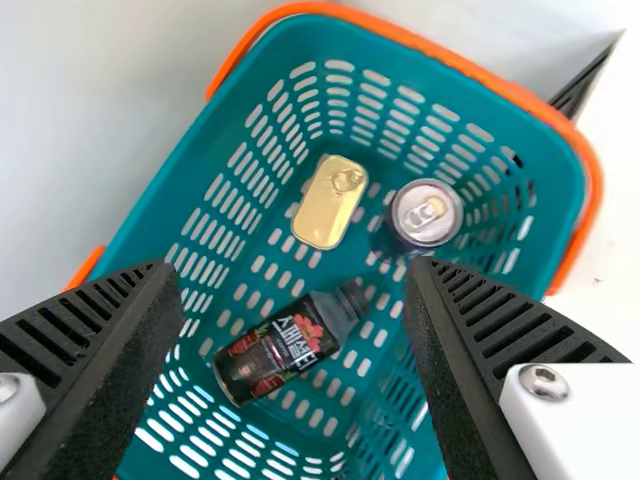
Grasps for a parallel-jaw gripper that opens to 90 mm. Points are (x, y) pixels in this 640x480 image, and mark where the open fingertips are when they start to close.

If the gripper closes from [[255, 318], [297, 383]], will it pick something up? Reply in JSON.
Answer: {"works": true}

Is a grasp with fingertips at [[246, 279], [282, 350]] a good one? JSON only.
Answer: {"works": false, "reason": "finger_hits_object"}

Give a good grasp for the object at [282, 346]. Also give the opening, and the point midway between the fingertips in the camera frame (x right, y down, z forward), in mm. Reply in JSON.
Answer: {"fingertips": [[274, 301], [318, 375]], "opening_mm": 87, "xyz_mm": [-25, 107, 401]}

